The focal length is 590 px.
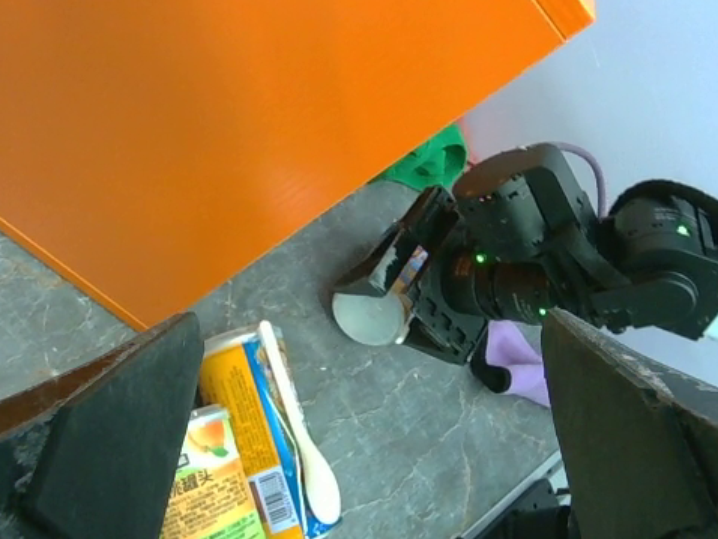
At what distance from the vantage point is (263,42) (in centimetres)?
24.3

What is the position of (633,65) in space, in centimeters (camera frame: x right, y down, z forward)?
(36.5, -27.2, 75.5)

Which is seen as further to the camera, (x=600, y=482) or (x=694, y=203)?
(x=694, y=203)

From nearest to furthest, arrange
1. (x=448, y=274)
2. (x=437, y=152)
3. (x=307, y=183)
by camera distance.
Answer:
(x=307, y=183), (x=448, y=274), (x=437, y=152)

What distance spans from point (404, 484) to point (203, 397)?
0.221m

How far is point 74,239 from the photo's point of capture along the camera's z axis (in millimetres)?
366

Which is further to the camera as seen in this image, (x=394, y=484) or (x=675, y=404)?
(x=394, y=484)

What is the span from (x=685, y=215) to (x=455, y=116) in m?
0.182

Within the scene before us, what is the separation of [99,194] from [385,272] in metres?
0.211

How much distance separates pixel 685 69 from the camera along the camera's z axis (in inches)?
28.20

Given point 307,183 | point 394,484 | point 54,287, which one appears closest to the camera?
point 307,183

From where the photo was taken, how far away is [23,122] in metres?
0.306

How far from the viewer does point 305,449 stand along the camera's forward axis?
381mm

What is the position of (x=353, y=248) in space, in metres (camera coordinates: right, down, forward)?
(-0.005, -0.022, 0.614)

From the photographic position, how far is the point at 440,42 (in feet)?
0.742

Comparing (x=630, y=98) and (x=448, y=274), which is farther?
(x=630, y=98)

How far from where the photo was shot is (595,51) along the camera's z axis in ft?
2.571

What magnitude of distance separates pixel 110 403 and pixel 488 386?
0.592 m

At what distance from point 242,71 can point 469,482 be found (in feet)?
1.580

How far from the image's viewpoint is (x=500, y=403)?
688 mm

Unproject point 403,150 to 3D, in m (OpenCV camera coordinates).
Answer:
(0.020, -0.054, 0.266)

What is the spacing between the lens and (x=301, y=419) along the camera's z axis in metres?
0.391

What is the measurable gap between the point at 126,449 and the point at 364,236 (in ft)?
1.746
